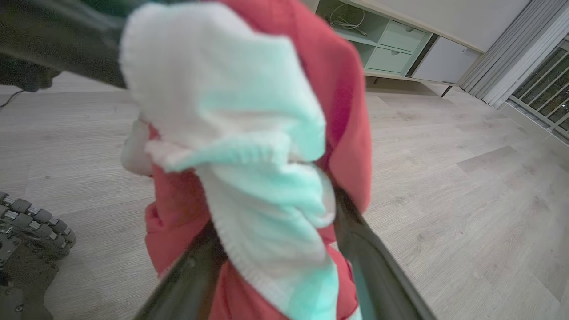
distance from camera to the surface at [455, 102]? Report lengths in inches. 95.1 inches
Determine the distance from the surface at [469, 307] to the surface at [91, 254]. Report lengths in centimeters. 107.9 centimeters
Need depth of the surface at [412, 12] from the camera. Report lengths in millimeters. 1709 millimeters
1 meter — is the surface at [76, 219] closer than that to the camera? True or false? True
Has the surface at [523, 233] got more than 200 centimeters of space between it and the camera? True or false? False
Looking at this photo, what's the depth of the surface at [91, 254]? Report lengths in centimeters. 49.3 centimeters
